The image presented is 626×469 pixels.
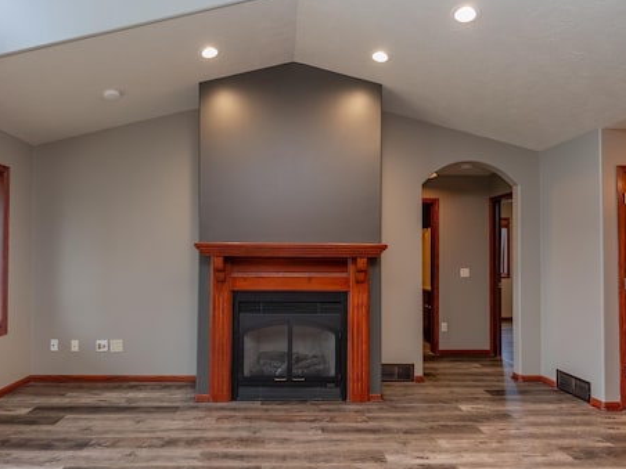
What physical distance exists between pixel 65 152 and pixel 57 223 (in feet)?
2.35

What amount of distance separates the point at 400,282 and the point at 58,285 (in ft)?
11.3

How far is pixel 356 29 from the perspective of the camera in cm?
351

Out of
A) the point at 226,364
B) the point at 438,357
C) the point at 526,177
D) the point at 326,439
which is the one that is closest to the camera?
the point at 326,439

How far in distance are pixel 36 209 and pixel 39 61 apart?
6.48 feet

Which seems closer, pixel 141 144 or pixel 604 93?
pixel 604 93

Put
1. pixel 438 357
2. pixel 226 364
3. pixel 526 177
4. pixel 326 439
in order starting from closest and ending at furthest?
pixel 326 439, pixel 226 364, pixel 526 177, pixel 438 357

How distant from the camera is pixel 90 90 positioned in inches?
148

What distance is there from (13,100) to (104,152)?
1161 millimetres

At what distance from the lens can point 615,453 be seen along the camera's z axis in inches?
125

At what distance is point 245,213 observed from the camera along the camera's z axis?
4114mm

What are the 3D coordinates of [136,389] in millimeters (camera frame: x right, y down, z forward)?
(-1673, 1467, 4362)

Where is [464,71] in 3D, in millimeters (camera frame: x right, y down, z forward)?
(1170, -1268, 3817)

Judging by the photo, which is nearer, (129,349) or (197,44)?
(197,44)

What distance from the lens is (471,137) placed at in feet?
16.7

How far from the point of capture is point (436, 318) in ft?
20.9

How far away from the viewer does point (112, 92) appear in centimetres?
386

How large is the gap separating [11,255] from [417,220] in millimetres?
3946

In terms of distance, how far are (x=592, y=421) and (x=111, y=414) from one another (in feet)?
12.4

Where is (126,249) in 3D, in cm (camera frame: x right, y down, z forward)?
(-187, 15, 464)

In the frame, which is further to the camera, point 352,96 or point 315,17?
point 352,96

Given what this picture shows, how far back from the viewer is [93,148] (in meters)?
4.67

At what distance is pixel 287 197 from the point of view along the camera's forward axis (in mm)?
4160
